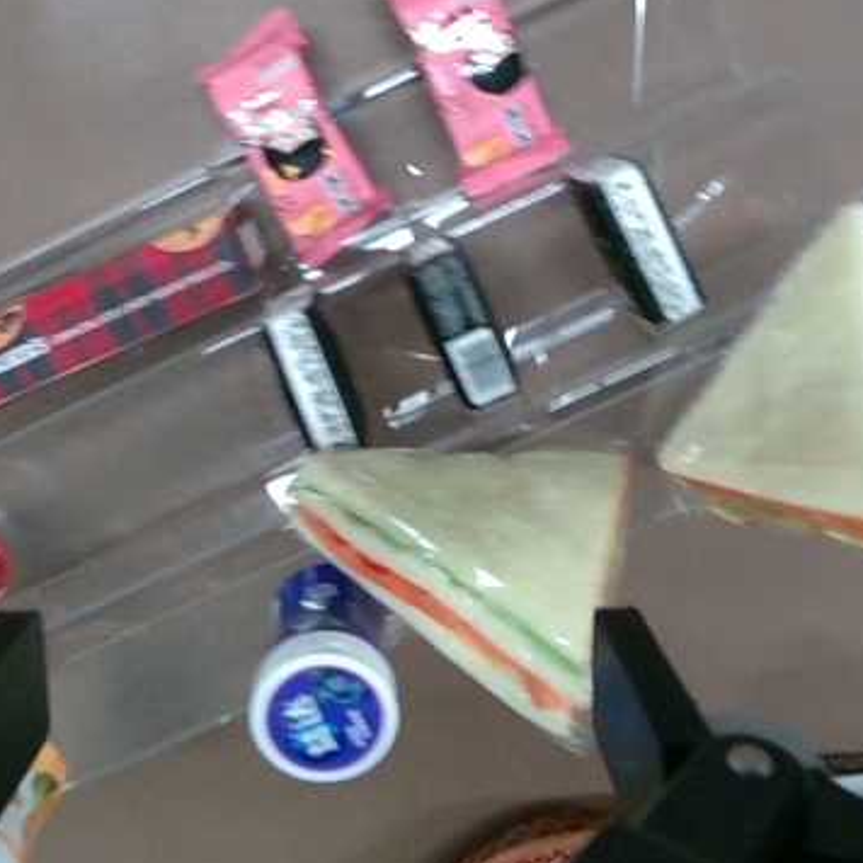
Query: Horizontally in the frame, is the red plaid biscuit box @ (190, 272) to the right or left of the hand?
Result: Left
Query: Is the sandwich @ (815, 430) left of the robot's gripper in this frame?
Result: Nope
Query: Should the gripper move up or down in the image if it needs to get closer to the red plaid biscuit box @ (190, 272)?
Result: Up
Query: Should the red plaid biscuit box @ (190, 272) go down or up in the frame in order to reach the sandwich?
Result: Down
